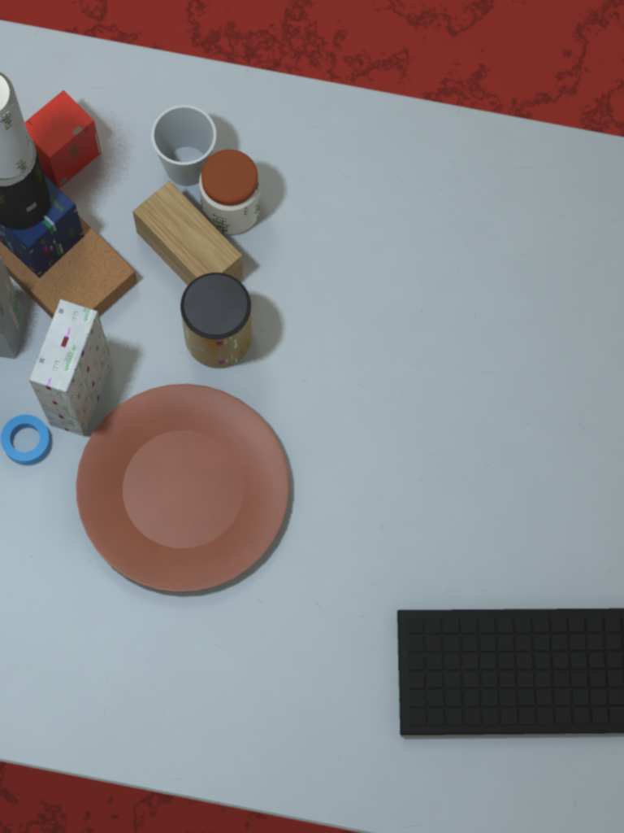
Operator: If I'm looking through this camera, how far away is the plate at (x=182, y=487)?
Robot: 1.81 m.
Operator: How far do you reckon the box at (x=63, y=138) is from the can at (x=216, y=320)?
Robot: 0.27 m.
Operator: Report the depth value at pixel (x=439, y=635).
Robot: 1.77 m.
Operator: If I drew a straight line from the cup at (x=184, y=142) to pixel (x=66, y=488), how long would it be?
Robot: 0.42 m.
